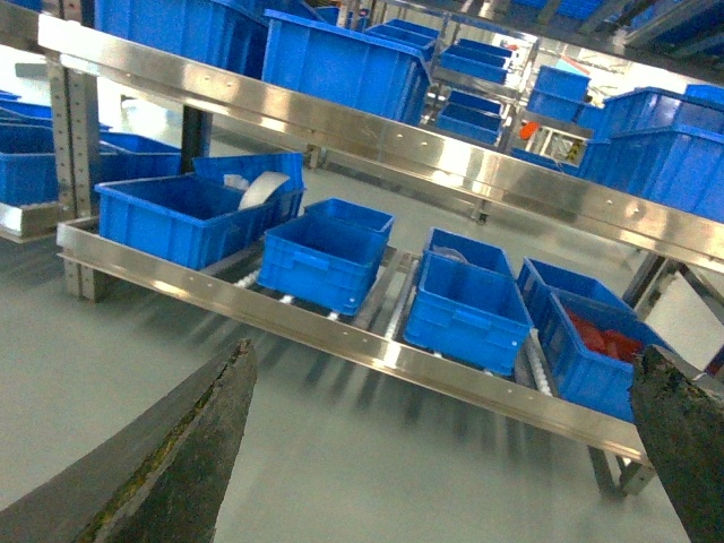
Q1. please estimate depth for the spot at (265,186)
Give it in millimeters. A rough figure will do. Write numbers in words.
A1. one thousand six hundred seventy millimetres

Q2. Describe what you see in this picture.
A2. Blue plastic bins, some holding items, sit on metal shelving above a smooth grey floor, with dark gripper fingers at the lower left and right edges.

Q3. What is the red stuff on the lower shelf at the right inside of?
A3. A blue bin

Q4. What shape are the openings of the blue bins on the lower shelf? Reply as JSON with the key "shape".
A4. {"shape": "rectangular"}

